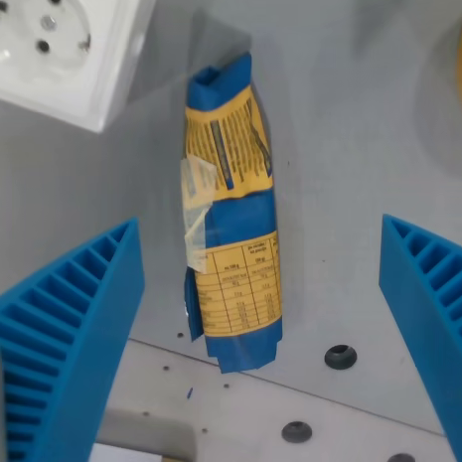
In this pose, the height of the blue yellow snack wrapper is 4 cm.
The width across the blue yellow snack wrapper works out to 4 cm.
